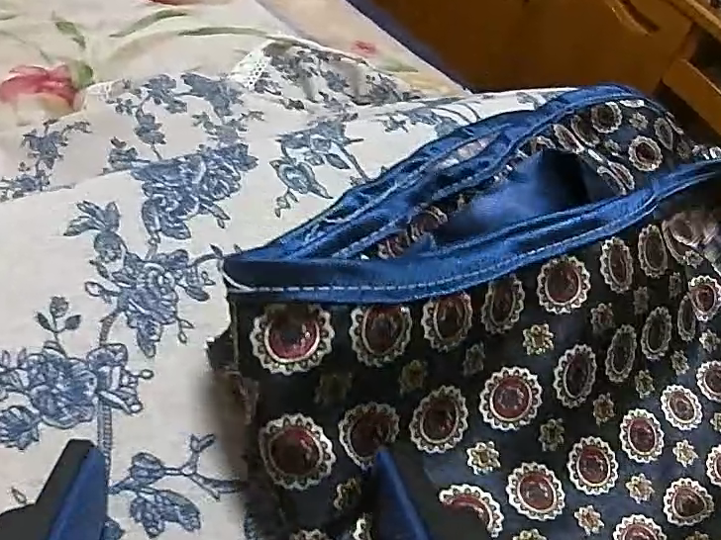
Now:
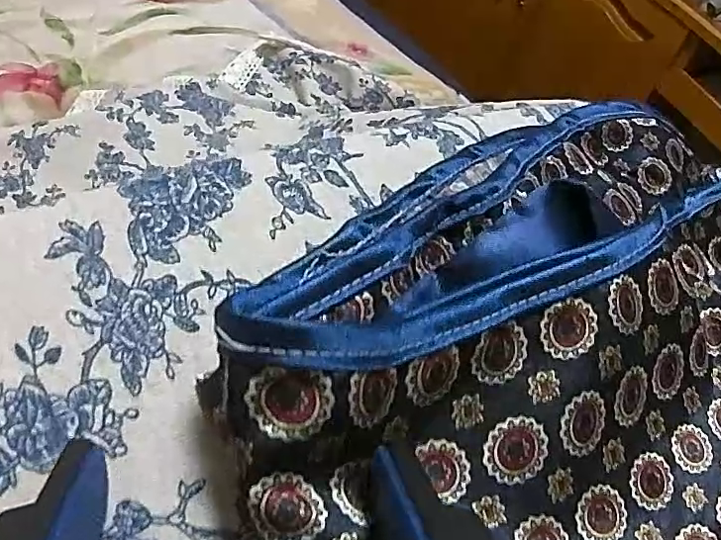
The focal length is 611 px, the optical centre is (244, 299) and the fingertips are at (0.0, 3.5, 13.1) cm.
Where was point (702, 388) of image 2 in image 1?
[690, 351]
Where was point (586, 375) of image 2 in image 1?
[578, 330]
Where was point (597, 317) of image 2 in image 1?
[590, 275]
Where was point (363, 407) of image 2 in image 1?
[367, 342]
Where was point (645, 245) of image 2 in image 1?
[636, 211]
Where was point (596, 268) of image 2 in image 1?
[590, 228]
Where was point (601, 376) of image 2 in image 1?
[593, 331]
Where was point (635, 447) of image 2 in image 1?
[624, 403]
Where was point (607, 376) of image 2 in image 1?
[599, 332]
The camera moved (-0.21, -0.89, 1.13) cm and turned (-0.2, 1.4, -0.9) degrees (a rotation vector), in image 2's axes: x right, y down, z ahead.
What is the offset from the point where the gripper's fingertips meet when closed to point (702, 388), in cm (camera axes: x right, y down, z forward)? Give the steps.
Match in image 1: (690, 351)
Lens distortion: too large to triangulate
Estimated depth ≈ 15.7 cm
Right of the camera ≈ 15.0 cm
Down from the camera ≈ 2.9 cm
From the fingertips = (right, down, depth) - fingertips = (15.0, 2.9, 15.7) - (0.0, 3.5, 13.1) = (15.0, -0.6, 2.6) cm
Between the fingers? no
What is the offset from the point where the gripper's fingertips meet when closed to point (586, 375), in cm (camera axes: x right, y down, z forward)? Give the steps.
Match in image 1: (578, 330)
Lens distortion: too large to triangulate
Estimated depth ≈ 13.7 cm
Right of the camera ≈ 8.7 cm
Down from the camera ≈ 1.9 cm
From the fingertips = (right, down, depth) - fingertips = (8.7, 1.9, 13.7) - (0.0, 3.5, 13.1) = (8.7, -1.6, 0.6) cm
Between the fingers? no
